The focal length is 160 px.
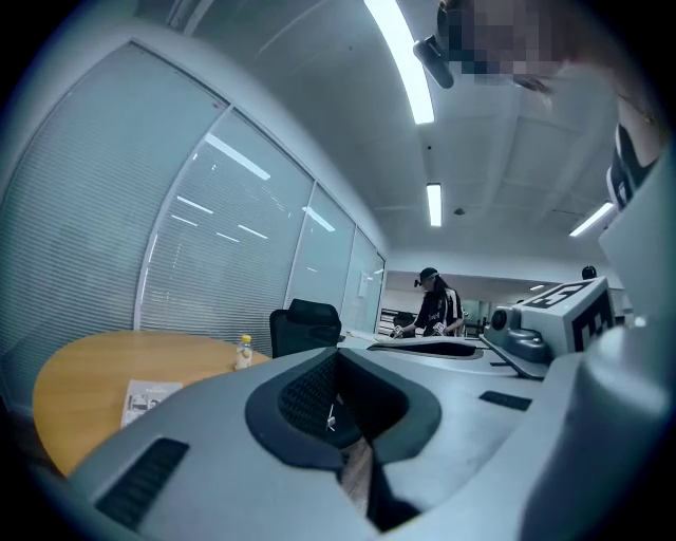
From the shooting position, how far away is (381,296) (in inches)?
159.29

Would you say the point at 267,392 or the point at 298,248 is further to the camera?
the point at 298,248

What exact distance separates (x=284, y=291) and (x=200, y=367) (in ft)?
3.31

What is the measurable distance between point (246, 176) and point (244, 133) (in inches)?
15.20

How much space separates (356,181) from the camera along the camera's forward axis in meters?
2.61

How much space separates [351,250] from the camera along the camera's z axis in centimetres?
256.3

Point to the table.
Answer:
[96,371]

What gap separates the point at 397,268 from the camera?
4.08 meters

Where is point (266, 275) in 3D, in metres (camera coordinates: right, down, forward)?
(-0.598, 0.042, 1.304)

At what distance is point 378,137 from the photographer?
2.11 meters

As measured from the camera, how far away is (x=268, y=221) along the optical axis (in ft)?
4.20

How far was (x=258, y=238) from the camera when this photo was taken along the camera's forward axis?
1.21 metres

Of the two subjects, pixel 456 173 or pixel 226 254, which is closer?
pixel 226 254

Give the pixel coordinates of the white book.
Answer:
[146, 398]

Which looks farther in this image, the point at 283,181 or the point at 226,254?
the point at 283,181

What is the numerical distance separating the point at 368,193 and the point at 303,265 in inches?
88.84

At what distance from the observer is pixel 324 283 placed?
200.5 centimetres

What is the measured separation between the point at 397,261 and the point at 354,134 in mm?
3124

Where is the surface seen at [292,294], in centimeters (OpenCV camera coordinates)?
(-44.3, 24.0, 155.1)
